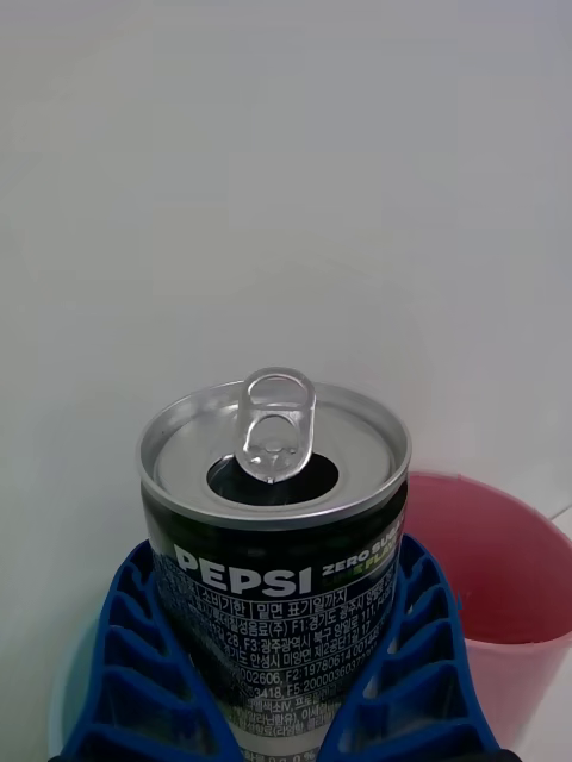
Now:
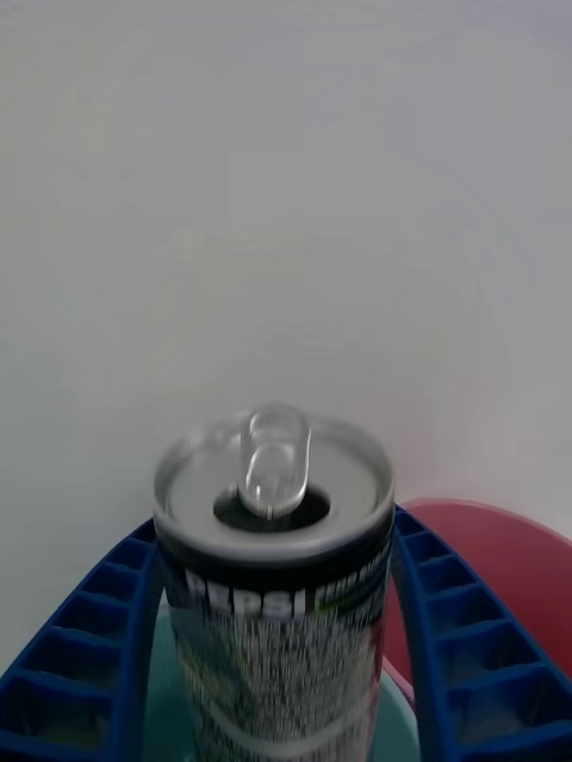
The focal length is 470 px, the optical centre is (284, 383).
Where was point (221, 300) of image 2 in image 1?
[237, 284]
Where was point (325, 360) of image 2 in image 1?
[317, 338]
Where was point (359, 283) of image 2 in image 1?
[345, 275]
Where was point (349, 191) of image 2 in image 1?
[338, 199]
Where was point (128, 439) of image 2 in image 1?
[159, 398]
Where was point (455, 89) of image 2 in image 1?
[420, 122]
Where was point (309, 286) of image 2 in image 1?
[306, 275]
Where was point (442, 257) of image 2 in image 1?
[411, 256]
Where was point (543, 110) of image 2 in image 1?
[489, 140]
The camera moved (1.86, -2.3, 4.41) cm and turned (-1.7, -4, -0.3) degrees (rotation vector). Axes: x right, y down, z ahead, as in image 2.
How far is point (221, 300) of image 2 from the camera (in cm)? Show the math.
Match in image 1: (237, 284)
Lens distortion: small
Corrected for the turn = (237, 284) rotated by (1.7, 4, 0.3) degrees = (270, 270)
Parallax in x = 270 - 221 = 49 px
Pixels from centre = 270 - 284 = -14 px
Depth = (focal length * move right - pixels from centre * move ahead) / parallax = (470 * 1.86 - (-14) * 4.41) / 49 = (874.2 - (-61.74)) / 49 = 935.94 / 49 = 19.1 cm
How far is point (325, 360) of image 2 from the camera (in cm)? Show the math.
Match in image 1: (317, 338)
Lens distortion: small
Corrected for the turn = (317, 338) rotated by (1.7, 4, 0.3) degrees = (351, 324)
Parallax in y = 324 - 360 = -36 px
Pixels from centre = 324 - 383 = -59 px
Depth = (focal length * move down - pixels from centre * move ahead) / parallax = (470 * (-2.3) - (-59) * 4.41) / (-36) = (-1081 - (-260.19)) / (-36) = -820.81 / (-36) = 22.8 cm
